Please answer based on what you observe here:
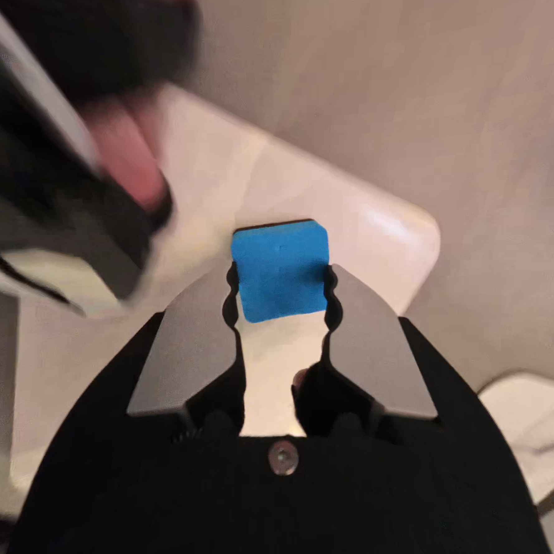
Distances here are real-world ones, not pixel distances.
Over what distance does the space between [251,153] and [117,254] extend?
3.68 inches

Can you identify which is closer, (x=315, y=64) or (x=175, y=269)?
(x=315, y=64)

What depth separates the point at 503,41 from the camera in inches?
4.77

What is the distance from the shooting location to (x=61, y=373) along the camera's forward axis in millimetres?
176

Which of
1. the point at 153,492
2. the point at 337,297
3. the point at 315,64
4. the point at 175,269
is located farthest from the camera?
the point at 175,269

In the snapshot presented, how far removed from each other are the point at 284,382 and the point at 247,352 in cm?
4.0

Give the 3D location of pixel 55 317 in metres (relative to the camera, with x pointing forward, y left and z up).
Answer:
(0.161, 0.138, -0.025)

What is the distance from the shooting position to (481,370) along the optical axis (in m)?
0.198

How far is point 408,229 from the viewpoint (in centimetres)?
15.3

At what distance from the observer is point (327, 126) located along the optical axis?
0.431ft

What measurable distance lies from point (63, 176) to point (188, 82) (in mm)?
103

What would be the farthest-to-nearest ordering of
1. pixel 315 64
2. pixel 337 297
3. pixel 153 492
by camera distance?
pixel 315 64 → pixel 337 297 → pixel 153 492

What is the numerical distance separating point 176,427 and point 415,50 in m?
0.182

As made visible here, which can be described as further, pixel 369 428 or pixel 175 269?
pixel 175 269

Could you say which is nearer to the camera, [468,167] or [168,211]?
[168,211]

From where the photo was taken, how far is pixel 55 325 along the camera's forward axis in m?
0.163

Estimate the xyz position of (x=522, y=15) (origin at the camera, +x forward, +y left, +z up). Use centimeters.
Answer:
(11.8, -11.6, 12.3)

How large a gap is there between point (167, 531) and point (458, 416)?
0.214ft

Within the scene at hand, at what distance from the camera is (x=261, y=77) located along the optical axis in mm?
123

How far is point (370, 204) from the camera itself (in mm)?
146

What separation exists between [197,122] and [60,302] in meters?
0.108

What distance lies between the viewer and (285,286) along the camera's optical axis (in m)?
0.137

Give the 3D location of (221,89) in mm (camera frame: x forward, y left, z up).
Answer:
(124, 26, 90)
